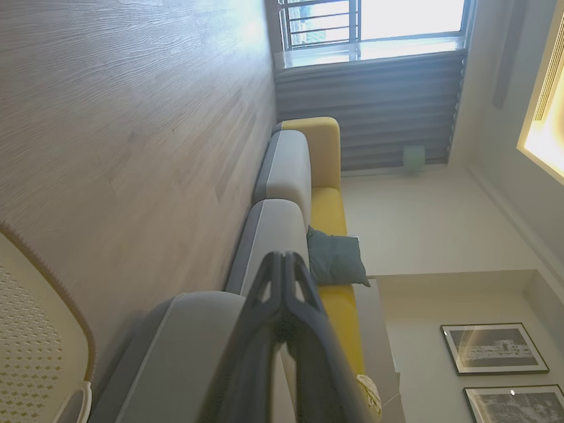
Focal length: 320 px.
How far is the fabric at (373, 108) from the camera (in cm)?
344.6
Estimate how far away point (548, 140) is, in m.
2.490
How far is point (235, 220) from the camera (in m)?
1.669
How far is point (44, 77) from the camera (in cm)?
56.3
